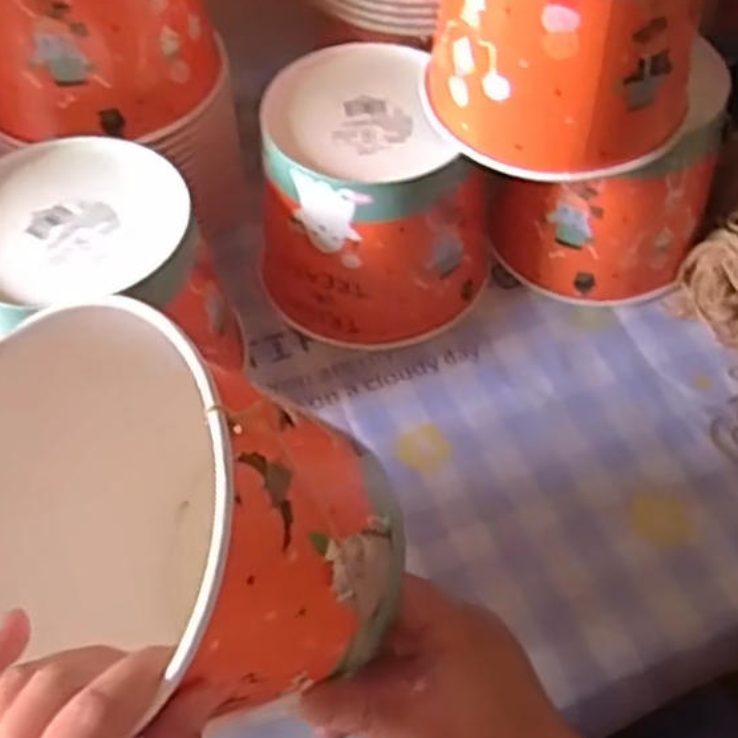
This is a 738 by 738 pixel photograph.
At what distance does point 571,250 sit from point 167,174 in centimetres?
26.7

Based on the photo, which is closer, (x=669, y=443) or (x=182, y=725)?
(x=182, y=725)

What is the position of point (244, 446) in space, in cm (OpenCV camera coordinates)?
(-4.1, 2.6, 31.7)

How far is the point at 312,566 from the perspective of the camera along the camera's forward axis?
0.338 meters

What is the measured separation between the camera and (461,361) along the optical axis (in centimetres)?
63.2

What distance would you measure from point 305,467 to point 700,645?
29.5cm

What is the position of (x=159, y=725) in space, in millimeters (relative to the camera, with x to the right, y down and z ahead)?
(-64, 110, 292)

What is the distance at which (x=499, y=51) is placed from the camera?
19.38 inches

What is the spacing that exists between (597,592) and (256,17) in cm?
48.9

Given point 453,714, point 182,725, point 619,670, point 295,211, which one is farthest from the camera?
point 295,211

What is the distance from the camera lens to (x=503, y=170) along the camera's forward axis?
0.544 metres

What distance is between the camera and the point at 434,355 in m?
0.636

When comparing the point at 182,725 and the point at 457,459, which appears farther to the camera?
the point at 457,459

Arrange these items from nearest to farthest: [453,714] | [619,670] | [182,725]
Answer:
[182,725]
[453,714]
[619,670]

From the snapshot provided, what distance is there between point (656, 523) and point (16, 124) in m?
0.469

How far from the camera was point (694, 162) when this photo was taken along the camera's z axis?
23.46 inches

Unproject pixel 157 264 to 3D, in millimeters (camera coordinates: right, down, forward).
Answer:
(-113, -56, 512)

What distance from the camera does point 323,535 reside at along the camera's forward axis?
1.131 feet

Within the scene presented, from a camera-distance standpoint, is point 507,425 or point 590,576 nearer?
point 590,576

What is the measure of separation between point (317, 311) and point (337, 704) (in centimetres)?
30.3

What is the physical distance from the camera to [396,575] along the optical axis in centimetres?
40.0

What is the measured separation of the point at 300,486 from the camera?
13.37 inches

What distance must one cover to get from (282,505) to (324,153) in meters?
0.296
